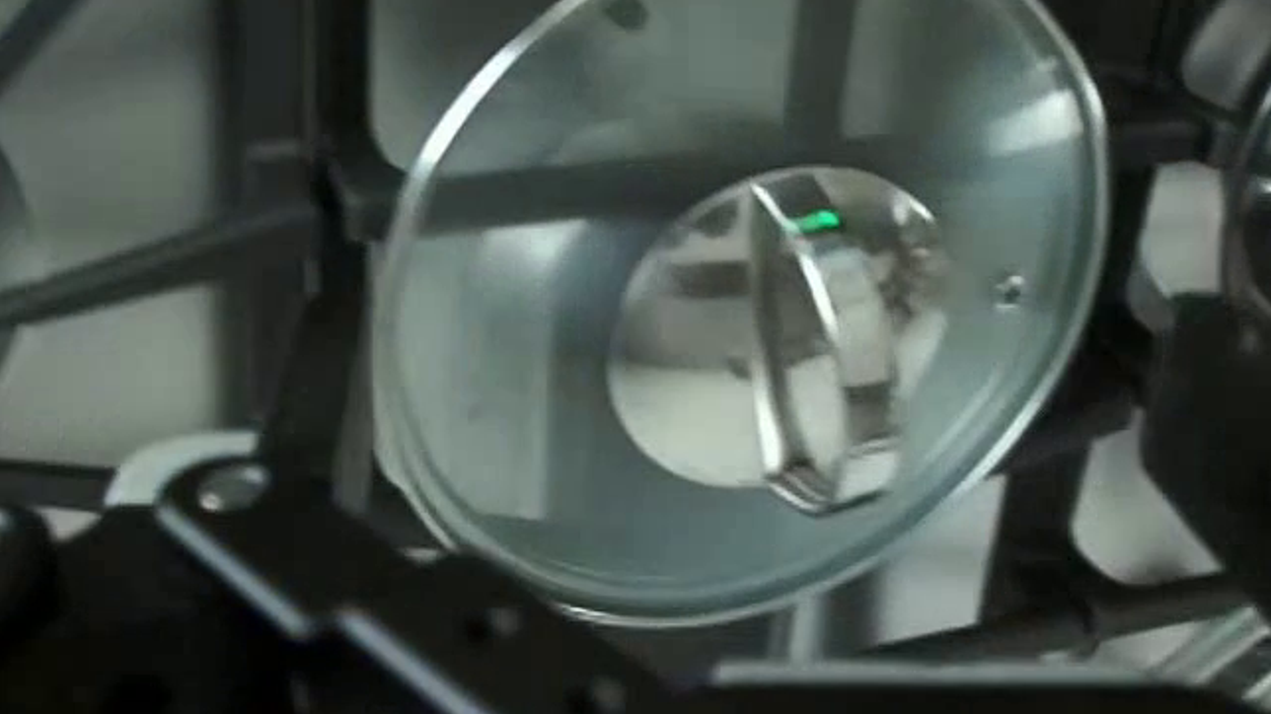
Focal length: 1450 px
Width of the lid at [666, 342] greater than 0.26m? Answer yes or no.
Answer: no
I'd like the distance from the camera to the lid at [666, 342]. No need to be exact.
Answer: 0.32m
